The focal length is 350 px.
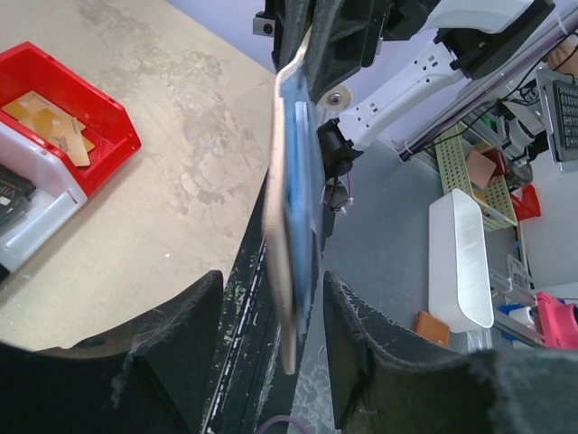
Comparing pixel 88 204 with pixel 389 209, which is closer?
pixel 88 204

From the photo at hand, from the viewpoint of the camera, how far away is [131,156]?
54.5 cm

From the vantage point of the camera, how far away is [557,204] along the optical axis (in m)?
2.669

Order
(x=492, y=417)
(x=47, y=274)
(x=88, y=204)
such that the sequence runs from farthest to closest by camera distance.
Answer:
(x=88, y=204) > (x=47, y=274) > (x=492, y=417)

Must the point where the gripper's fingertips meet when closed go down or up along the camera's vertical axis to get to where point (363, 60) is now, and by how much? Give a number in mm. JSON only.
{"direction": "up", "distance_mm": 119}

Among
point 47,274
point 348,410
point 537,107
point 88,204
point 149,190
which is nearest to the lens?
point 348,410

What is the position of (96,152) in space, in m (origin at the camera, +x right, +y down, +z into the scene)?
(-0.292, -0.100, 0.515)

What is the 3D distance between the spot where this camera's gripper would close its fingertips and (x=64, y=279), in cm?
39.3

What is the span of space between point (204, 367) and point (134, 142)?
0.477 meters

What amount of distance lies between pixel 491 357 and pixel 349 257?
665 mm

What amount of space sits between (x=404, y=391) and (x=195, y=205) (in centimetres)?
54.8

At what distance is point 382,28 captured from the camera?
201mm

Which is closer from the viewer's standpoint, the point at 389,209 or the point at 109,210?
the point at 109,210

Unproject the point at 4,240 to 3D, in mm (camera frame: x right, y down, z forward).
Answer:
(-336, 23, 404)

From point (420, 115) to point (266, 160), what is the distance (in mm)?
444

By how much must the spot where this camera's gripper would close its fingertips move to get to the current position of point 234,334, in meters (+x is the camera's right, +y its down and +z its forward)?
(-0.078, 0.142, 0.362)

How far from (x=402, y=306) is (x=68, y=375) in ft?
2.367

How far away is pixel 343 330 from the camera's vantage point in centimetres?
9.9

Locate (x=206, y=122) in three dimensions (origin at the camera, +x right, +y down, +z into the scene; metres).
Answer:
(-0.163, -0.182, 0.656)

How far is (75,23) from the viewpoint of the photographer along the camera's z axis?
23.56 inches

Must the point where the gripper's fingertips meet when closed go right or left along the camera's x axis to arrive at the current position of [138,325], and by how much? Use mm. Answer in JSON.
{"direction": "left", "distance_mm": 30}

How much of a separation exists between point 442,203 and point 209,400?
27.08 inches

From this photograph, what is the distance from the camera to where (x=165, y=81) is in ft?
2.123

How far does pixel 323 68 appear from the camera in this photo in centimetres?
17.0

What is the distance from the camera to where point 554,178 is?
2.793 m

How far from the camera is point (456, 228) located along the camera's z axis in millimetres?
785

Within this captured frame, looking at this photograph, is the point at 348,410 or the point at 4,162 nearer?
the point at 348,410
